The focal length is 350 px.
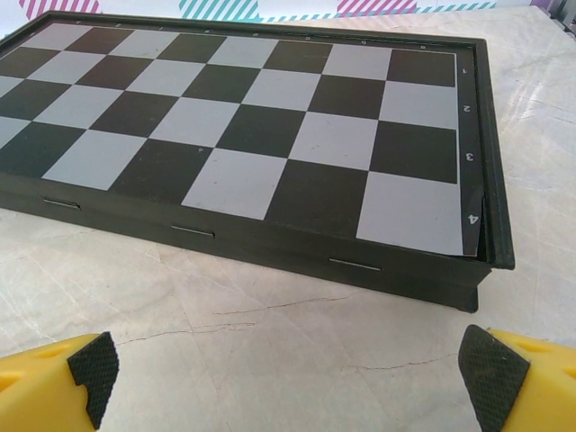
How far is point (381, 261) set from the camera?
15.1 cm

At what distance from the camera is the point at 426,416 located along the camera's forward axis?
0.455 ft

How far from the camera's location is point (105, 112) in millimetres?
211

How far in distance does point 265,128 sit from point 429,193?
0.09m

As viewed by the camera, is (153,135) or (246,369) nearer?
(246,369)

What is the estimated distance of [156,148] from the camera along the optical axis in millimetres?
187

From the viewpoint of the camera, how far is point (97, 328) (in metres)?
0.17

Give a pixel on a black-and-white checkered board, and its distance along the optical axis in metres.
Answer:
(253, 153), 0.180 metres

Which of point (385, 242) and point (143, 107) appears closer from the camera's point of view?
point (385, 242)

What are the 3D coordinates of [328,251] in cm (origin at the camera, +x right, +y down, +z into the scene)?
(2.0, 1.5, 15.6)

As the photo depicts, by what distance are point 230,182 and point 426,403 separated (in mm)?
127

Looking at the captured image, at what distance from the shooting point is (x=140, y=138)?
0.636ft

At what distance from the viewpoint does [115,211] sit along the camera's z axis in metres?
0.18

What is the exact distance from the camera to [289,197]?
160mm

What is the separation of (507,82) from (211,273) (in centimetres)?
27.0

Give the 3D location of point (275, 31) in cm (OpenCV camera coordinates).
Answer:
(-0.6, -13.8, 26.1)

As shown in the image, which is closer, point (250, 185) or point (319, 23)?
point (250, 185)

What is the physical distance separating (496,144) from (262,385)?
6.19 inches
